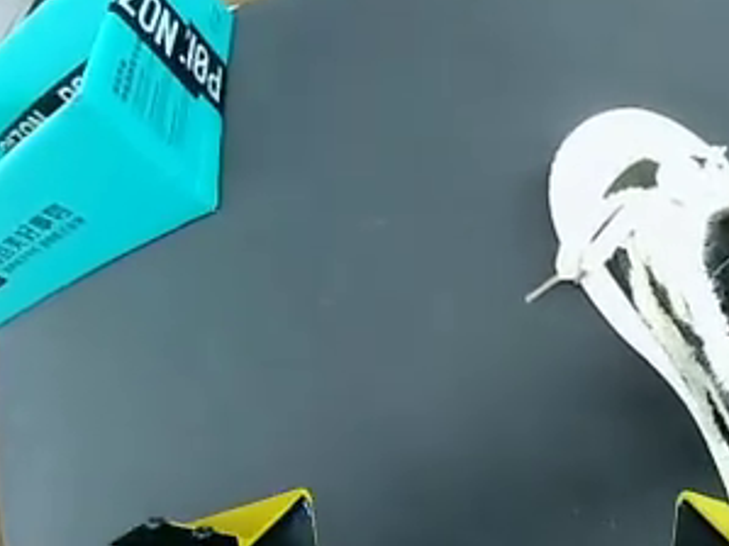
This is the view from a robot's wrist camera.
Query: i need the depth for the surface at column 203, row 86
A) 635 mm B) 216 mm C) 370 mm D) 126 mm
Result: C)
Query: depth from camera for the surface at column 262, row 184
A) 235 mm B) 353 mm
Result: B)
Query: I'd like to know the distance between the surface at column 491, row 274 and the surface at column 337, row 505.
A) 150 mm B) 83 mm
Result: A)
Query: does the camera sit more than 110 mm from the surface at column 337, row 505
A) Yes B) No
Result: A)
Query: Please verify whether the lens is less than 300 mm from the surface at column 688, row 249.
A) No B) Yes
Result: B)
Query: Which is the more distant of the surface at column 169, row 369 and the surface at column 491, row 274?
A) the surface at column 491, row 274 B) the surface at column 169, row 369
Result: B)
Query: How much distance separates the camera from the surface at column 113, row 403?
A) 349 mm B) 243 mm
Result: A)
